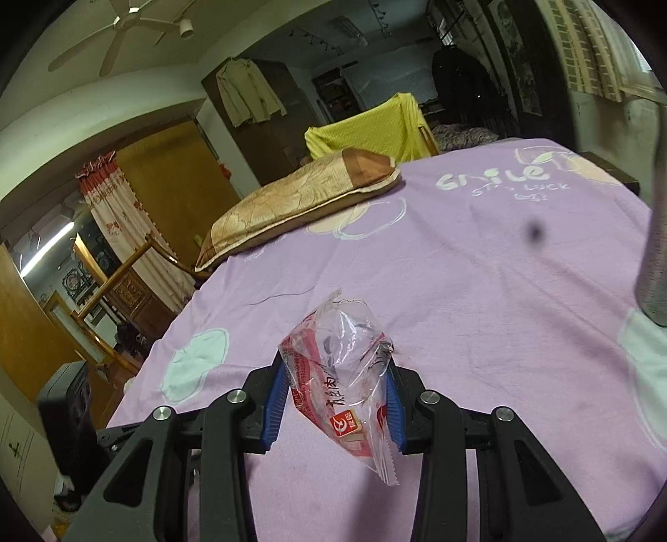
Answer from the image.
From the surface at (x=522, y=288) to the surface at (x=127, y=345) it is 4.51 meters.
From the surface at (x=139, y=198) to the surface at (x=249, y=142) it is 1.18 meters.
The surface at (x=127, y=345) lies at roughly 2.96 meters from the camera.
